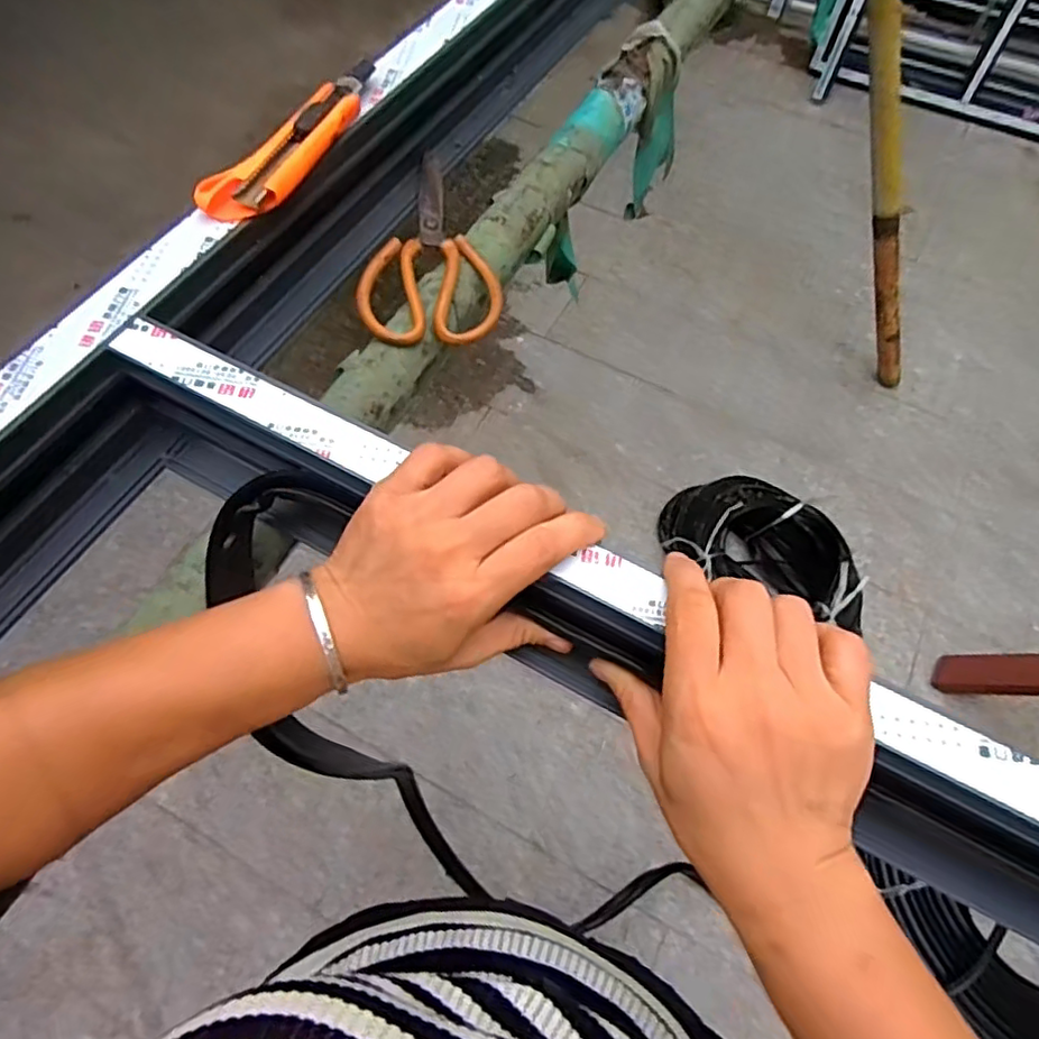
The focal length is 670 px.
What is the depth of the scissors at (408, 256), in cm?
51.6
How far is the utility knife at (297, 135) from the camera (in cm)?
44.6
